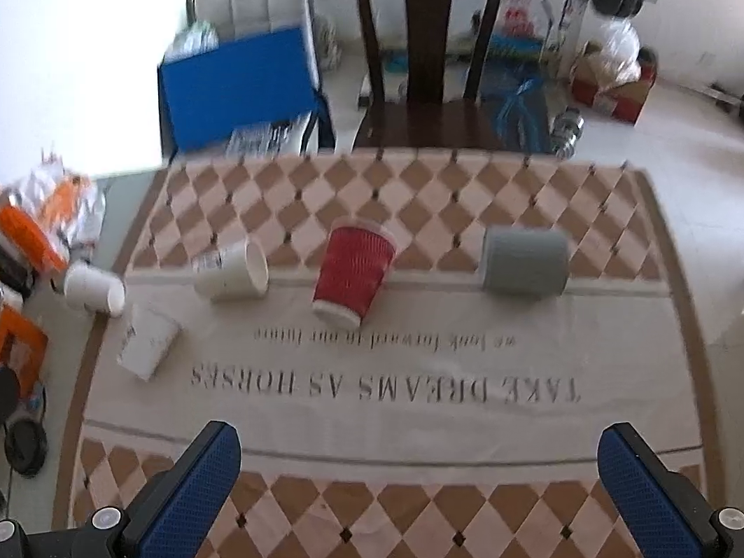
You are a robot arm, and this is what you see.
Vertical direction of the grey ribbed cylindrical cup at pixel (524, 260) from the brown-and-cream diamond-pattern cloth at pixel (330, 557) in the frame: up
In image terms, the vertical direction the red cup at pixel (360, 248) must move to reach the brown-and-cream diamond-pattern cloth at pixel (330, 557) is down.
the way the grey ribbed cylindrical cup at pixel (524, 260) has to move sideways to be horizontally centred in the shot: left.
